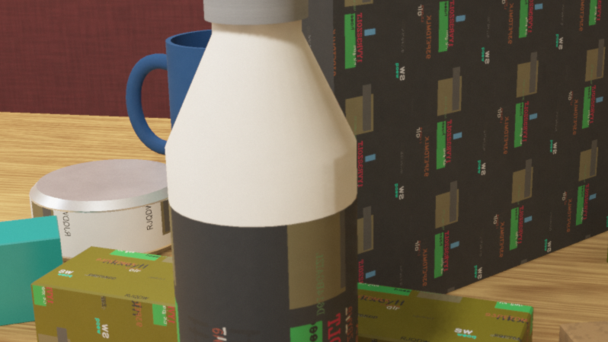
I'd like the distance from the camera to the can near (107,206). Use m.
0.487 meters
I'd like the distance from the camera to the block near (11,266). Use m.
0.424 meters
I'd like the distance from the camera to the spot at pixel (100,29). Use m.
1.144 meters
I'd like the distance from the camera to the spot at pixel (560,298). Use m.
0.446 meters
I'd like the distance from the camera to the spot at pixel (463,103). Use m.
0.431 meters
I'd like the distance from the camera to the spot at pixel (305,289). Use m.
0.272 meters
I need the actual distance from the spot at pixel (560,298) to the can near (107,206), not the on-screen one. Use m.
0.228 meters
